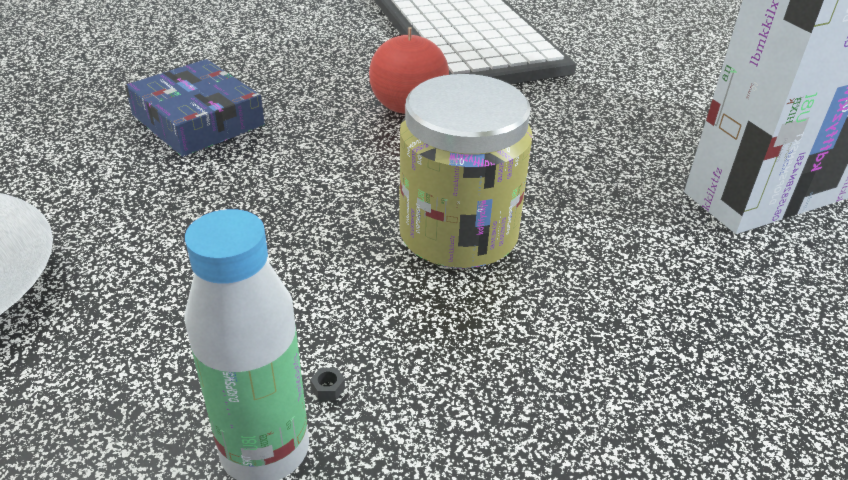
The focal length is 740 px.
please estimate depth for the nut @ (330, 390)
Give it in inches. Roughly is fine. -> Approx. 15in.
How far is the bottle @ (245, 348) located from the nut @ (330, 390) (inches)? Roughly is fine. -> Approx. 4in.
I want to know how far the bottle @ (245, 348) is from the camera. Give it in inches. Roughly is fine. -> Approx. 12in.
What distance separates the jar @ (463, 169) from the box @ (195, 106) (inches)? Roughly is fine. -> Approx. 10in.
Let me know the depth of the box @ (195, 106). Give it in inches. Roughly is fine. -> Approx. 23in.
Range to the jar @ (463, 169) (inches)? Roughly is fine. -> Approx. 17in.
